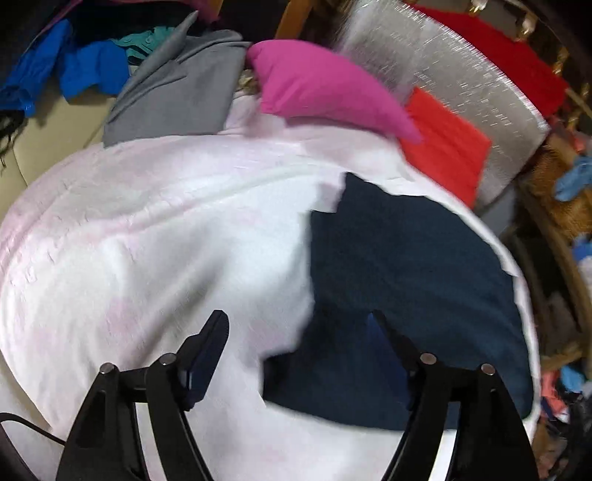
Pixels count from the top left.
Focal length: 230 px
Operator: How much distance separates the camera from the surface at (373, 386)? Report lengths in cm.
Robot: approx. 14.1 centimeters
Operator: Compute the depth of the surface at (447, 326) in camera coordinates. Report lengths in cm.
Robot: approx. 18.7 centimeters
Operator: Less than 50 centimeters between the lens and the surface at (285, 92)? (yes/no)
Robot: yes
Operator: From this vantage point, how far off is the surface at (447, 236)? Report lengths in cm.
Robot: approx. 27.2 centimeters
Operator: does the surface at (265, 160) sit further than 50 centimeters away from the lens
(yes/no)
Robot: no
